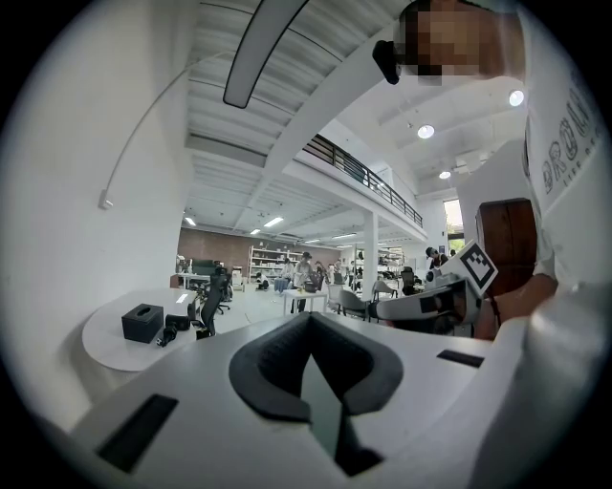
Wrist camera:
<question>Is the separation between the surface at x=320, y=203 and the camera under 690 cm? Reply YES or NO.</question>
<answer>YES</answer>
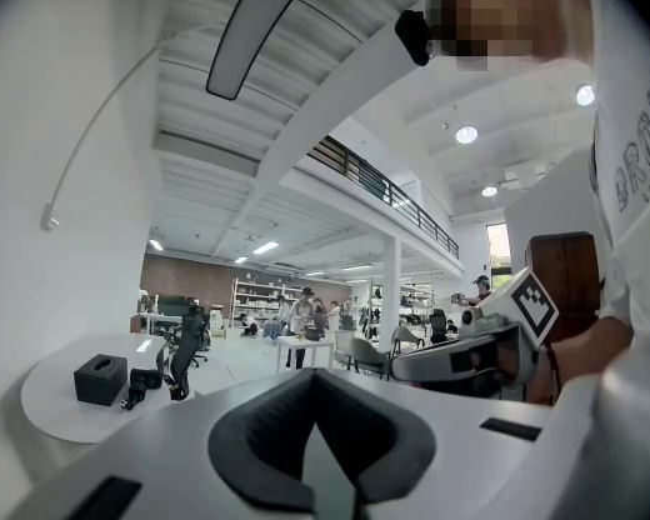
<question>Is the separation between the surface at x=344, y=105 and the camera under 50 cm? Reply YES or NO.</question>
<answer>NO</answer>
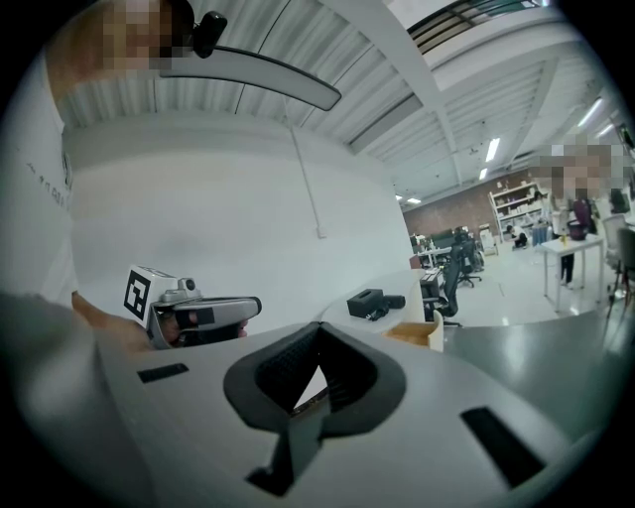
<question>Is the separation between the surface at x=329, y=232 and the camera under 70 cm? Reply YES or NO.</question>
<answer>NO</answer>
